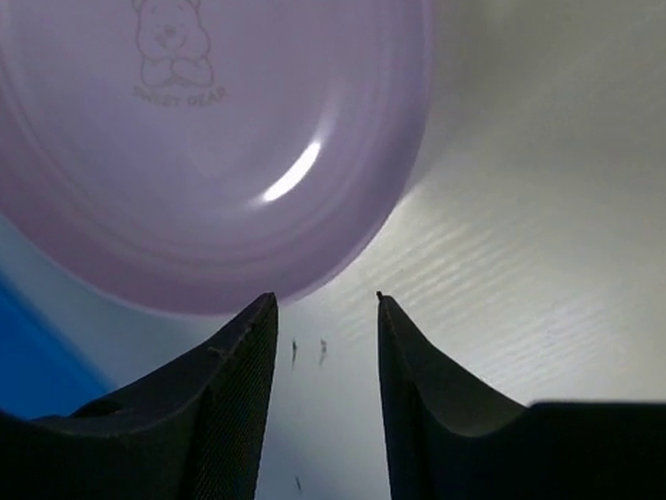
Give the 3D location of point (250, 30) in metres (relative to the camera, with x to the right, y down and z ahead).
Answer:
(-0.028, -0.074, 0.188)

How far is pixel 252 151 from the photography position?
0.21 meters

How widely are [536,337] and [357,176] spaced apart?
0.09 metres

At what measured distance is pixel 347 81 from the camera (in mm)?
185

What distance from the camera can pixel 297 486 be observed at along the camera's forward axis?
278 millimetres

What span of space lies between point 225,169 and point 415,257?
80 millimetres

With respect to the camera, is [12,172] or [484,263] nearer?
[484,263]

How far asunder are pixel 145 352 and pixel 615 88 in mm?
230

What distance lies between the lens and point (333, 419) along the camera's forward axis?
0.25m

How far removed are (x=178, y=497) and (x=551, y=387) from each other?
0.566ft

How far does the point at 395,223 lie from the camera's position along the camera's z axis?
201mm

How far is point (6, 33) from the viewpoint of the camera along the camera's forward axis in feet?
0.72

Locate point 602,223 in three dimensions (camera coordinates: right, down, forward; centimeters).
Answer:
(8.7, -0.8, 17.7)

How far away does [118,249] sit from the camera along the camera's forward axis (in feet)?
0.78

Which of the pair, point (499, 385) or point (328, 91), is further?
point (499, 385)

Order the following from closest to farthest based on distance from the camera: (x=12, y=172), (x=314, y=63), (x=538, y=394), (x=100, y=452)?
(x=100, y=452) → (x=314, y=63) → (x=538, y=394) → (x=12, y=172)

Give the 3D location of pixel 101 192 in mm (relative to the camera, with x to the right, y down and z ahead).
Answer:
(-97, -24, 235)

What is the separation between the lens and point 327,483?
0.27m

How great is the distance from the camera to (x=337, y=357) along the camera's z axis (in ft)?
0.77

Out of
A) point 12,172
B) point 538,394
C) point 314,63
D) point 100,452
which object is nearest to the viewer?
point 100,452

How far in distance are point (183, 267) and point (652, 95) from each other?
0.591ft

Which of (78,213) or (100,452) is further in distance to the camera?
(78,213)

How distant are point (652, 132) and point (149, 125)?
176 millimetres
